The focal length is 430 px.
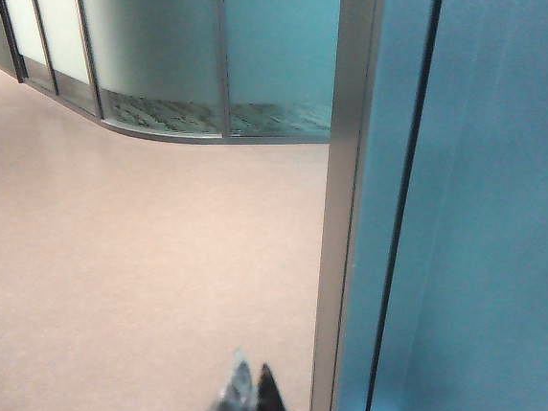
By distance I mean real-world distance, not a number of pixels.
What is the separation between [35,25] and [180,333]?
2724 millimetres

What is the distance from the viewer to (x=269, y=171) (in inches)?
93.17

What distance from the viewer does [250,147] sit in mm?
2672

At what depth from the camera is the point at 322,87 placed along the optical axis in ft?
8.682

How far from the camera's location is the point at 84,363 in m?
1.238

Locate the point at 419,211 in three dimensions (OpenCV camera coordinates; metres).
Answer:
(0.089, 0.004, 0.262)

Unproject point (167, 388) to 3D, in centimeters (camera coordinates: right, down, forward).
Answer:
(-28.2, 48.5, 116.9)

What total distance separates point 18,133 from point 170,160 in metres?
1.057

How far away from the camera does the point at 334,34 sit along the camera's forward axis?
8.173 feet

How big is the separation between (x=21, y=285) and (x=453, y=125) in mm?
1640

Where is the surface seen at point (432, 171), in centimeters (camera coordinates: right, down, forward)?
(9.2, -2.0, 24.9)

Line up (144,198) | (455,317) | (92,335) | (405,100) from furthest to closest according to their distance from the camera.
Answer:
(144,198), (92,335), (455,317), (405,100)

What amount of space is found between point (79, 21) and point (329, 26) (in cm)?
148.7

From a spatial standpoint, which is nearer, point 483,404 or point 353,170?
point 353,170

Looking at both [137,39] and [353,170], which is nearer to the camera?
[353,170]

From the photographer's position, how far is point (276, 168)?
2406 millimetres

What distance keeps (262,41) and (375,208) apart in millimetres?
2411

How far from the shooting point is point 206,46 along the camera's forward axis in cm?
246.8

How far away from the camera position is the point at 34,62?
131.29 inches

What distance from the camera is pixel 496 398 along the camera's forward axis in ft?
1.216

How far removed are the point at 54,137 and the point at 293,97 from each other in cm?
147.9

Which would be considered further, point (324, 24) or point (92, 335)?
point (324, 24)

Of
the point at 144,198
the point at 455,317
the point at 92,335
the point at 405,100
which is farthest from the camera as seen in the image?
the point at 144,198
